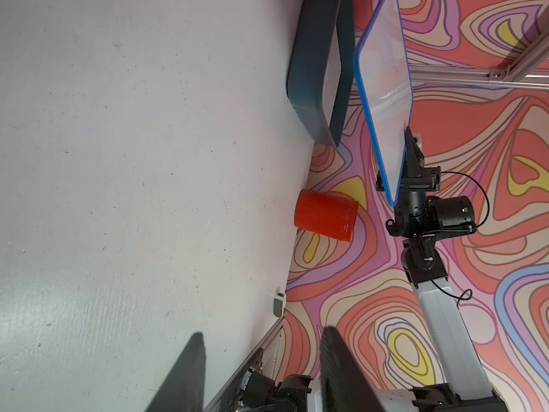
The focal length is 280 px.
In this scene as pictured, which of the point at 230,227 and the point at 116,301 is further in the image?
the point at 230,227

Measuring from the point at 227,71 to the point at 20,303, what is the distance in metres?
0.278

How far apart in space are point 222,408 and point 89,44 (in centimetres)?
57.6

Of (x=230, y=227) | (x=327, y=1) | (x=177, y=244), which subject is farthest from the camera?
(x=327, y=1)

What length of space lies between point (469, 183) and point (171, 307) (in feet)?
2.562

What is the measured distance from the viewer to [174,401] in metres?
0.067

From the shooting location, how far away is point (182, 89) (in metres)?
0.254

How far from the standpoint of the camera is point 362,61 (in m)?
0.297

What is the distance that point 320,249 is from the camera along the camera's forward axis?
2.857ft

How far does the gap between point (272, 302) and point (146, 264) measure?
52.1 cm

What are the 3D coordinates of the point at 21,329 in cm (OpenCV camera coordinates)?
(-15.9, 7.3, 16.5)

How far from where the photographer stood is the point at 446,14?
574 mm

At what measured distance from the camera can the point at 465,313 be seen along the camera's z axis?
2.484ft

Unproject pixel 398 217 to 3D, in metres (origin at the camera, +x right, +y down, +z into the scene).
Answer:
(0.240, 0.020, 0.565)

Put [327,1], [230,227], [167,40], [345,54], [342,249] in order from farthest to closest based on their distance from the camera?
[342,249], [345,54], [327,1], [230,227], [167,40]

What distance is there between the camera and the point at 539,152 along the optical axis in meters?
0.717

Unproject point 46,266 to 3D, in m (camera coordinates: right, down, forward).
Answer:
(-0.148, 0.037, 0.170)

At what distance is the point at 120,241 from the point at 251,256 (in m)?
0.314

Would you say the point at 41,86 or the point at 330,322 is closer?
the point at 41,86

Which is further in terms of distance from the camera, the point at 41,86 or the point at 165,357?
the point at 165,357

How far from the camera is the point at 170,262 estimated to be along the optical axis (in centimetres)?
29.4

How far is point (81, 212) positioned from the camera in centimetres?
18.5

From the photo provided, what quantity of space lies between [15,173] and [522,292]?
3.155ft
